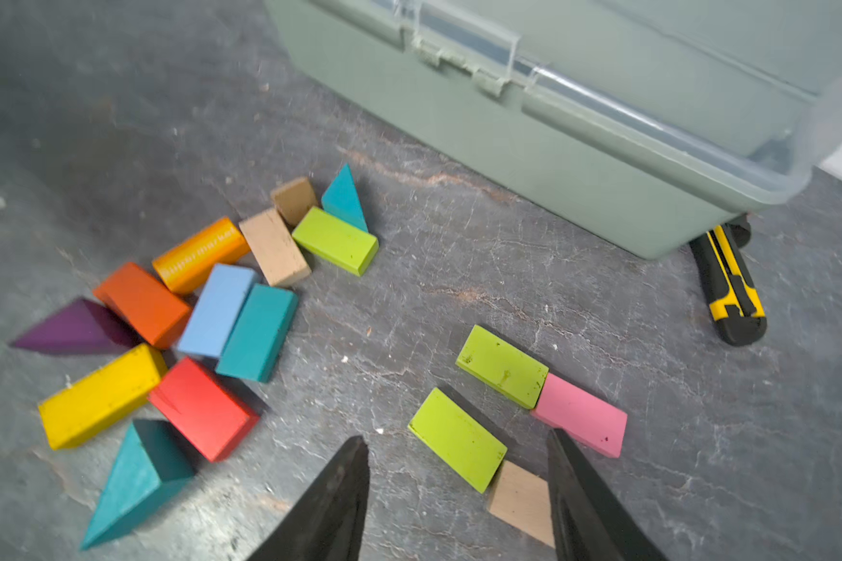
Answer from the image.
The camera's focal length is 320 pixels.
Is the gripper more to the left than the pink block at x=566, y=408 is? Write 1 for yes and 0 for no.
1
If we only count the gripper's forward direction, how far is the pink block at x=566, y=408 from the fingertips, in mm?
101 mm
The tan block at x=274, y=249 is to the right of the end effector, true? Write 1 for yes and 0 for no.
0
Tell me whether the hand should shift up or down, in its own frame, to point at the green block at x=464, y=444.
down
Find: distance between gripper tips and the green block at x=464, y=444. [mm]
123 mm
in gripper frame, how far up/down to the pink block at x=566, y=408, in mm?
down by 85 mm
